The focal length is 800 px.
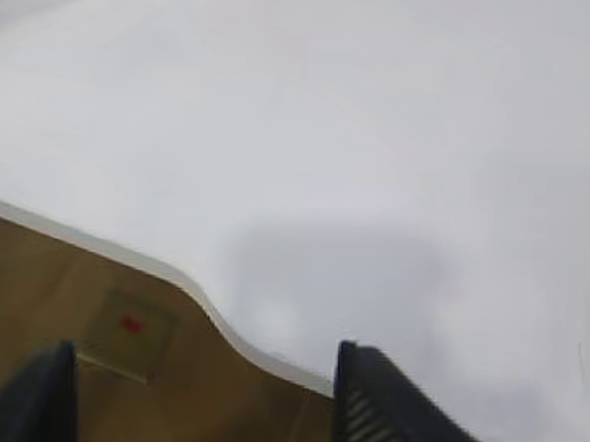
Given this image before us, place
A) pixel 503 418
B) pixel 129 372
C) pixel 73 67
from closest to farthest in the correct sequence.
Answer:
pixel 503 418 < pixel 73 67 < pixel 129 372

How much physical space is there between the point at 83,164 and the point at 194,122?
0.062m

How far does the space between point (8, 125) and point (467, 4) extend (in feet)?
0.896

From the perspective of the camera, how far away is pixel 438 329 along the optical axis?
357 mm

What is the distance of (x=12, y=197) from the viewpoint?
373 mm

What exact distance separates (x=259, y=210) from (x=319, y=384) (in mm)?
90

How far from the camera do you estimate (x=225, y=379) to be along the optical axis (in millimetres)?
1237

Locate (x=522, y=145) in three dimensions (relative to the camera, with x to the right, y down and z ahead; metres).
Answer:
(0.115, -0.038, 0.424)

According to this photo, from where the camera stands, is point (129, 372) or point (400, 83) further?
point (129, 372)

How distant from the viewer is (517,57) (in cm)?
46.2

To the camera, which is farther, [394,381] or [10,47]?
[10,47]

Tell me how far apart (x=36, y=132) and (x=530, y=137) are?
25.4 centimetres

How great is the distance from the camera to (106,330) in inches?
49.61

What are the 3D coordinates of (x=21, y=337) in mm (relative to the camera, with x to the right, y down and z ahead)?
(-434, 185, 1232)

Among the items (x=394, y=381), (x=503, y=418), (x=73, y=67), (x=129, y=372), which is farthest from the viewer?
(x=129, y=372)

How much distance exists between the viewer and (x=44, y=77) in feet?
1.382

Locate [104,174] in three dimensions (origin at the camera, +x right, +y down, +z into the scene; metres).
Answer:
(-0.094, -0.023, 0.386)

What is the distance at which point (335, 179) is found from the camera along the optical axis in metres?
0.400

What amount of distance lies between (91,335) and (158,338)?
0.352ft

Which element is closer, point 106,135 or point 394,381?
point 394,381

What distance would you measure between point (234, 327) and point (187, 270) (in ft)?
0.117

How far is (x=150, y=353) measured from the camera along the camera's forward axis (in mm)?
1246

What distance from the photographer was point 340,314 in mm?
356
